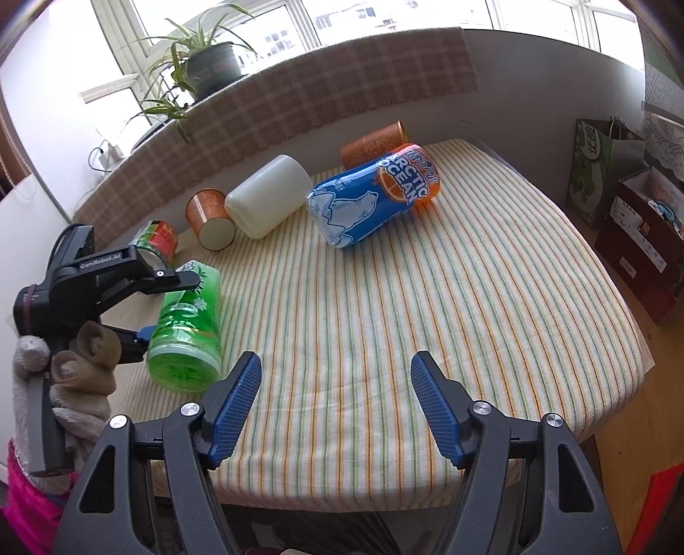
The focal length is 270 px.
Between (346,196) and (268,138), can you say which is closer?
(346,196)

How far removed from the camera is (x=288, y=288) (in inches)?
9.79

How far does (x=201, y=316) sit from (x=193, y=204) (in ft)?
0.69

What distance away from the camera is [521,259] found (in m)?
0.19

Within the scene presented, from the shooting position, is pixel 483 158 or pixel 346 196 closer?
pixel 346 196

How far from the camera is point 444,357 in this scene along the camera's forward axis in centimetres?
16.1

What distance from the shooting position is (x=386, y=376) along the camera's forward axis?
16.6 centimetres

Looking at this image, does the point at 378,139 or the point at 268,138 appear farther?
the point at 268,138

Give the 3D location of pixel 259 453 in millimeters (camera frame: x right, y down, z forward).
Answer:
(-56, 120, 150)

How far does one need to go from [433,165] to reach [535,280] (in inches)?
5.52

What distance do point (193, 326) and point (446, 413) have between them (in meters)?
0.19

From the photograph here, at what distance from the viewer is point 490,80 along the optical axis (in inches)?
12.34

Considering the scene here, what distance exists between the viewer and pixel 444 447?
0.215ft

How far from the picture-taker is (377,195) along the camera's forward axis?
8.87 inches

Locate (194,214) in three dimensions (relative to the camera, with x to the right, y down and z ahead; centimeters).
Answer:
(-19.8, -8.7, 31.8)

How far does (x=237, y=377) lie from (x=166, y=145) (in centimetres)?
46.9

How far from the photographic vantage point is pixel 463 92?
33.3 centimetres

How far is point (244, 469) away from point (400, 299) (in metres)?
0.17

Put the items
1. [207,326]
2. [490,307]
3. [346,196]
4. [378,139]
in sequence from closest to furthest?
[490,307]
[207,326]
[346,196]
[378,139]

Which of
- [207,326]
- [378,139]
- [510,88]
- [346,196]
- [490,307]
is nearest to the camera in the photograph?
[490,307]

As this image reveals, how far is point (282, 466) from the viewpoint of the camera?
0.14 metres

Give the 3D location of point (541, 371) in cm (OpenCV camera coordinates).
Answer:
(12.8, 5.9, 12.9)

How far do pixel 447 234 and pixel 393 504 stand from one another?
221 millimetres
